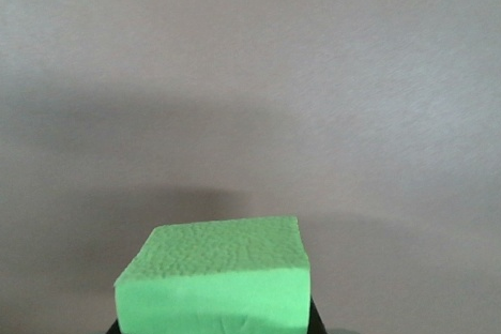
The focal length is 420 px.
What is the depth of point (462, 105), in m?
0.226
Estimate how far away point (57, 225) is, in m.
0.238
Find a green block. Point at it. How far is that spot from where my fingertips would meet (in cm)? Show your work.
Where the fingertips would meet: at (223, 304), depth ≈ 16.4 cm
Green block: at (213, 293), depth ≈ 11.6 cm
Ahead = object depth − fingertip depth = 11.6 − 16.4 = -4.8 cm
Right of the fingertips ≈ 0.0 cm
Down from the fingertips ≈ -2.0 cm
Total distance = √(ahead² + right² + down²) = √((-4.8)² + 0.0² + (-2.0)²) = 5.2 cm
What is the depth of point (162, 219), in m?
0.236
